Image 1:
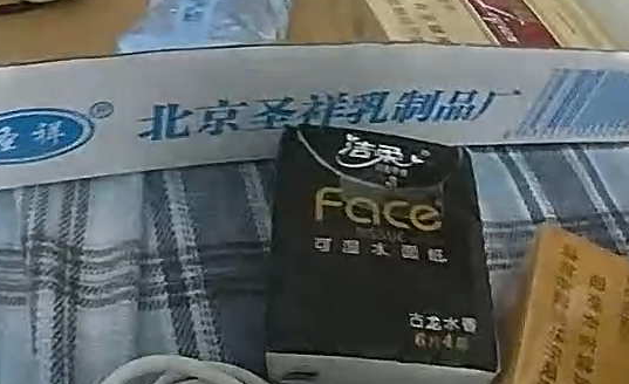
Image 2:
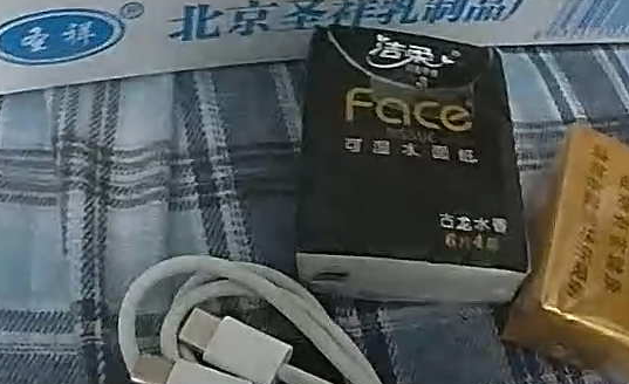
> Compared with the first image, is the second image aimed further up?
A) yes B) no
B) no
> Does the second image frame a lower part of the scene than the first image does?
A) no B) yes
B) yes
